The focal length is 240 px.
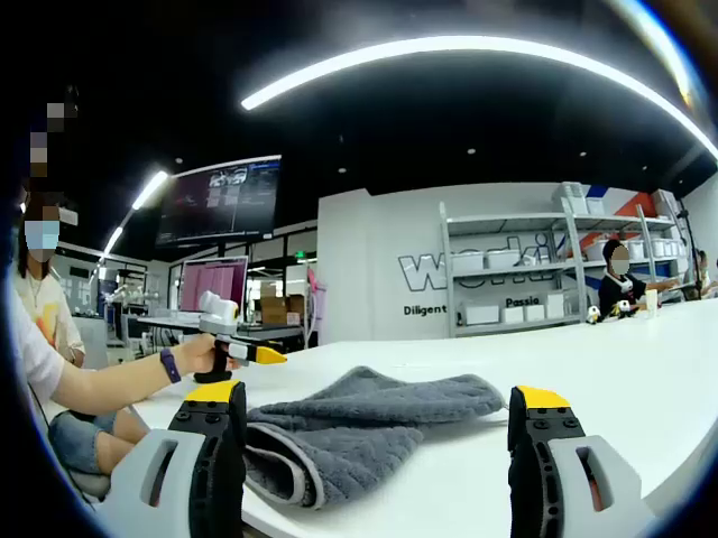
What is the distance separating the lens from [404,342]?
1.18 m

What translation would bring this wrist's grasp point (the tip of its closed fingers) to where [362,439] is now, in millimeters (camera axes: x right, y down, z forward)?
(-22, 98, 64)

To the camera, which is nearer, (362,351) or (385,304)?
(362,351)

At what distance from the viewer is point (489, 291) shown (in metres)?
2.63

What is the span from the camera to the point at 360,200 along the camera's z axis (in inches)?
120.26

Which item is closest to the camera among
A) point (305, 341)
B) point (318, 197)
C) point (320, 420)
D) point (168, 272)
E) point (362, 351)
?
point (320, 420)

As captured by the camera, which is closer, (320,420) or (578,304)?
(320,420)

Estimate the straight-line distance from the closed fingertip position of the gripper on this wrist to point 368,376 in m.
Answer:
0.33

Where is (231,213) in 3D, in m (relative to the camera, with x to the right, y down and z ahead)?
(-0.522, -0.247, 0.739)

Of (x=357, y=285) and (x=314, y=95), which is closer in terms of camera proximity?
(x=314, y=95)

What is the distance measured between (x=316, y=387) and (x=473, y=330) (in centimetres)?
209.6

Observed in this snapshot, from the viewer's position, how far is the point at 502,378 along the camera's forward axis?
41.5 cm

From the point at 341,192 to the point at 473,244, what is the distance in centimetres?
197.2

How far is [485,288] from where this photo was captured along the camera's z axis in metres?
2.65

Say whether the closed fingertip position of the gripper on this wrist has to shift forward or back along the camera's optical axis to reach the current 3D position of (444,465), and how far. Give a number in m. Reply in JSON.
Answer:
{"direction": "forward", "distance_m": 0.043}

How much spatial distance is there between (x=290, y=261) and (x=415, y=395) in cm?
402.4

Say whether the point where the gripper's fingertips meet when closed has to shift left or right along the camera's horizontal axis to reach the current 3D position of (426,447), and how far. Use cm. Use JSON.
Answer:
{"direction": "right", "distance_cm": 4.7}

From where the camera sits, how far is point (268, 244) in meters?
4.10

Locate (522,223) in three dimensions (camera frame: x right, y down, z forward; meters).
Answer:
(1.689, -0.648, 2.278)

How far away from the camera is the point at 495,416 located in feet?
0.84

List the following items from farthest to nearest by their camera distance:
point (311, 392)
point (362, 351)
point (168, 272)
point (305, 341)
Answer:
point (168, 272) > point (305, 341) > point (362, 351) > point (311, 392)

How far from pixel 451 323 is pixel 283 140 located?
2.69 metres

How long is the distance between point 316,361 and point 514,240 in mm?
2804

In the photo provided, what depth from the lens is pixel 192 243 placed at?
0.72m

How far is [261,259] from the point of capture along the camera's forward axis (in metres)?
4.12

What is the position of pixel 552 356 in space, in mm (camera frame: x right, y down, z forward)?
(478, 205, 481)

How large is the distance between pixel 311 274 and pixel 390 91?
223.4 cm
